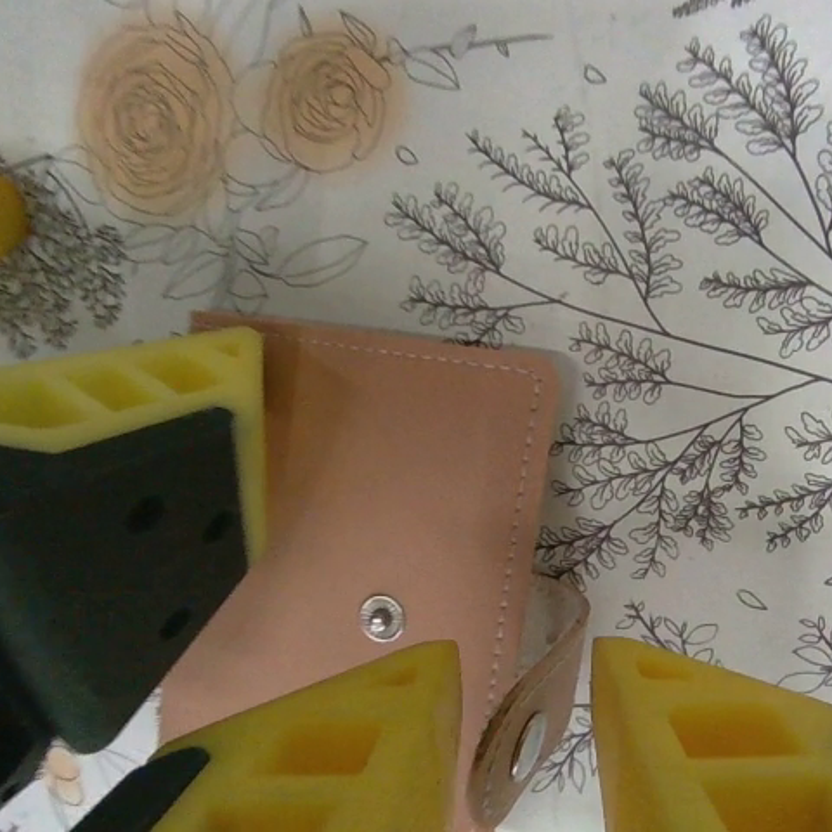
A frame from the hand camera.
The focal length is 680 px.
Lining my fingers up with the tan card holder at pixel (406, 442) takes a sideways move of 2.2 centimetres to the left.
